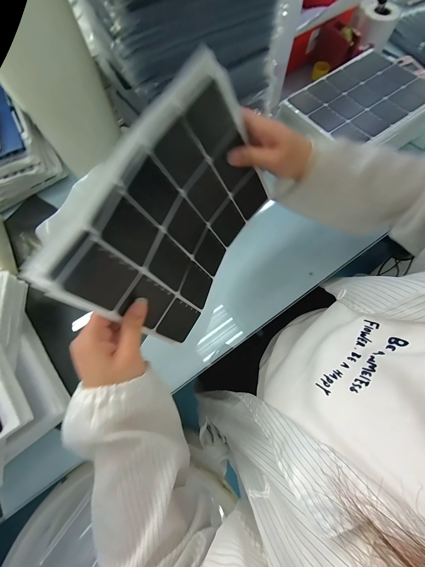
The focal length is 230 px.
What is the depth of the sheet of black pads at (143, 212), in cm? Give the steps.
Endpoints: (222, 65), (48, 297)
Real size ~ 35.2 cm
Size in the image = sqrt((222 - 48)**2 + (297 - 65)**2) = 290 px
Distance = focal length * real size / size in the image = 230 * 35.2 / 290 = 27.9 cm
